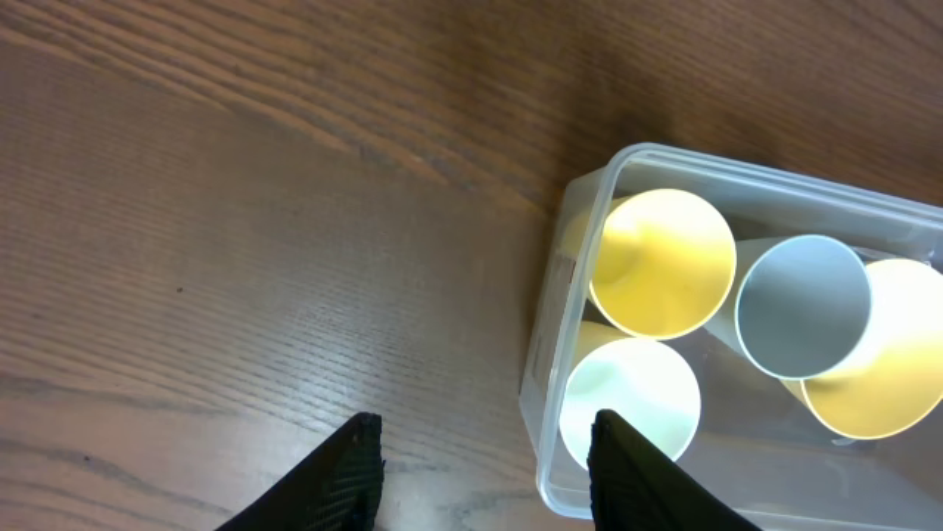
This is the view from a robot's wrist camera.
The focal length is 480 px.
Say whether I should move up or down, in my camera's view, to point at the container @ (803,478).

Down.

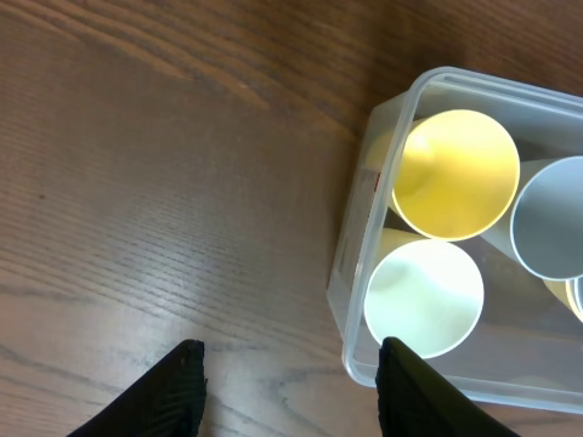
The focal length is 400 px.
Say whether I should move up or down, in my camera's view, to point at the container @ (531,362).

Down.

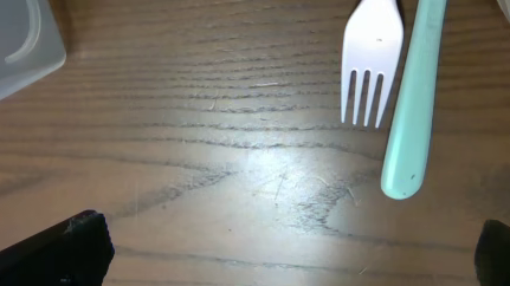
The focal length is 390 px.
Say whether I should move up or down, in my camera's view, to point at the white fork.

Up.

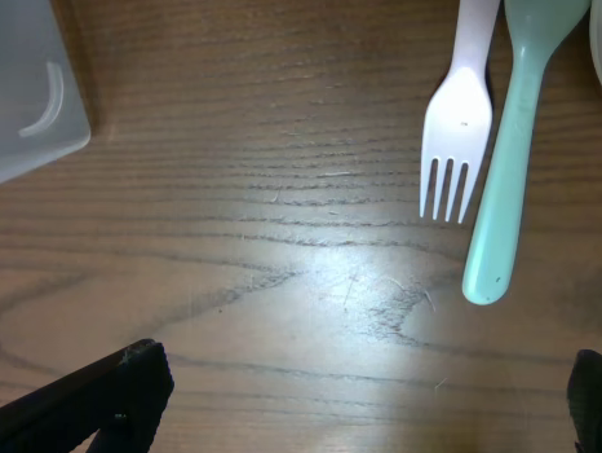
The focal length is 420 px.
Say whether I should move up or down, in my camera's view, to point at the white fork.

Up.

